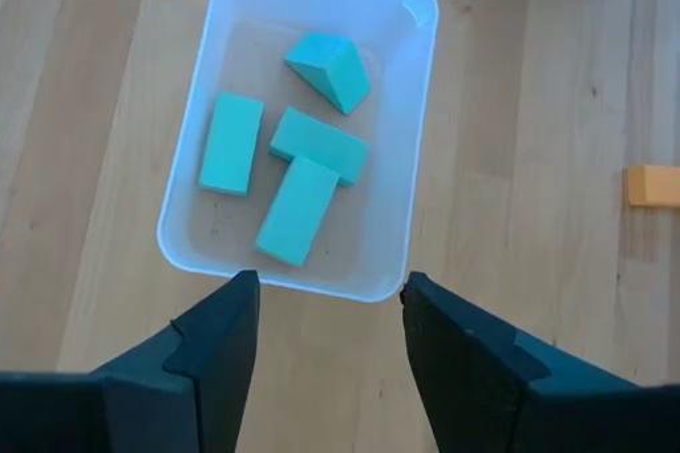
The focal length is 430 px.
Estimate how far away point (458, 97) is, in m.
0.324
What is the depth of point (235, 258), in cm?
27.9
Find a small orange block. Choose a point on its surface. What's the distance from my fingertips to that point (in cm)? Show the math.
Where the fingertips would meet: pixel (331, 294), depth ≈ 11.0 cm
Small orange block: pixel (664, 186), depth ≈ 32.9 cm
Ahead = object depth - fingertip depth = 32.9 - 11.0 = 21.9 cm
Right of the fingertips ≈ 27.9 cm
Down from the fingertips ≈ -4.4 cm
Total distance = √(ahead² + right² + down²) = √(21.9² + 27.9² + (-4.4)²) = 35.7 cm
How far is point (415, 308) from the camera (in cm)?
9.4
